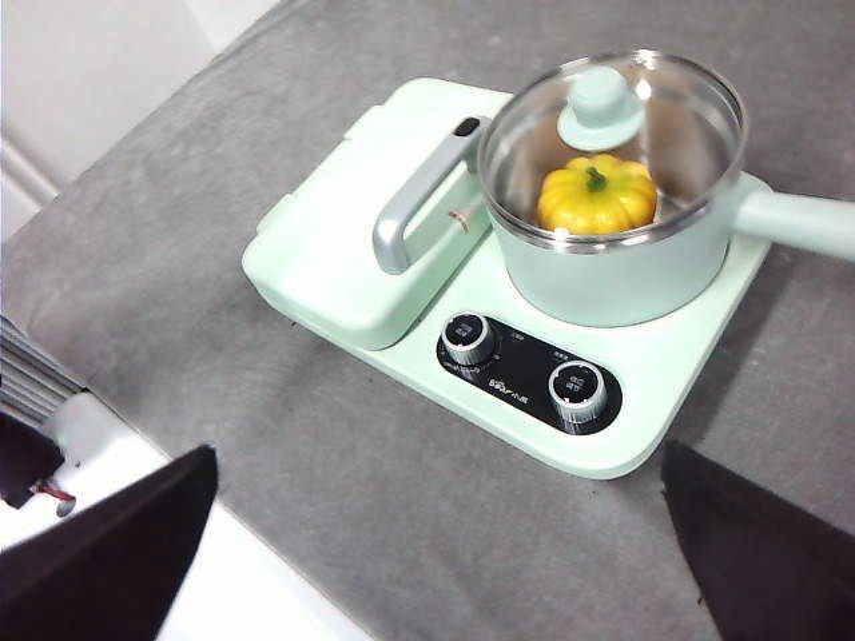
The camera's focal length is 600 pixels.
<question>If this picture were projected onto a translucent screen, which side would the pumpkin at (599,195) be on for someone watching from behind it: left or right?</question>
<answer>left</answer>
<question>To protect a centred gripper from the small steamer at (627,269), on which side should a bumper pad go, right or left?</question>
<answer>right</answer>
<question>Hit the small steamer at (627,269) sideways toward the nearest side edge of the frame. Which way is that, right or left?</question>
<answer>right</answer>
